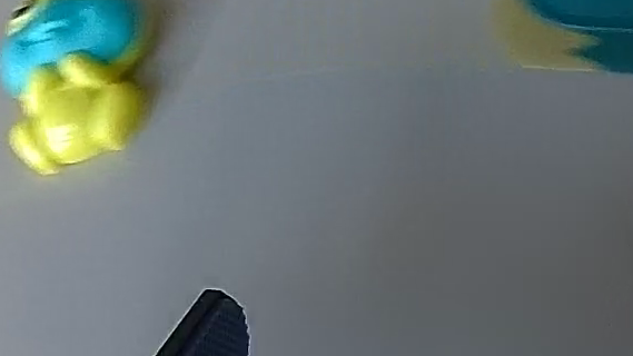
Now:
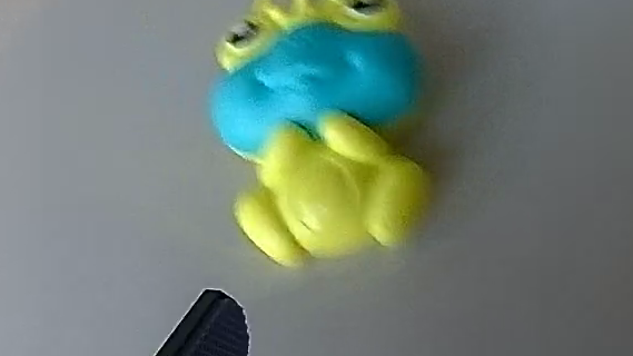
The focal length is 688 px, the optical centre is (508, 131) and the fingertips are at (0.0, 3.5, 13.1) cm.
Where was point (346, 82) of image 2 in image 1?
[82, 30]
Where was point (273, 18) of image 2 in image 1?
out of view
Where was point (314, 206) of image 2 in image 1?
[62, 127]
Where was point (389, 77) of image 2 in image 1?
[115, 23]
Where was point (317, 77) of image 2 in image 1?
[61, 28]
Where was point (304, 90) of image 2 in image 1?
[52, 40]
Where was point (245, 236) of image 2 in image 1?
[16, 157]
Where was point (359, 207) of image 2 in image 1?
[87, 120]
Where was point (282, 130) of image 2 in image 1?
[37, 72]
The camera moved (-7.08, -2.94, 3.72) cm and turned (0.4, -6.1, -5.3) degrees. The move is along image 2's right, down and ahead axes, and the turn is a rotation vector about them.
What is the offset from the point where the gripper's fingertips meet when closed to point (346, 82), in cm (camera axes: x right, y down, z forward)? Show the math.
Same point in image 1: (82, 30)
Lens distortion: too large to triangulate
Estimated depth ≈ 15.5 cm
Right of the camera = (x - centre x) * depth / focal length = (346 - 508) * 15.5 / 688 = -3.6 cm
Down from the camera = (y - centre y) * depth / focal length = (82 - 131) * 15.5 / 688 = -1.1 cm
Offset = (right, down, depth) - fingertips = (-3.6, -1.1, 15.5) - (0.0, 3.5, 13.1) = (-3.6, -4.6, 2.4) cm
Would the fingertips close on that exact spot? no
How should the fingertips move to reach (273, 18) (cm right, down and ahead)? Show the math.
Same point in image 1: out of view, so can't triangulate
Estimated depth ≈ 17.2 cm
Right of the camera ≈ -6.2 cm
Down from the camera ≈ -3.0 cm
Offset = (right, down, depth) - fingertips = (-6.2, -3.0, 17.2) - (0.0, 3.5, 13.1) = (-6.2, -6.5, 4.1) cm
Would the fingertips close on that exact spot? no
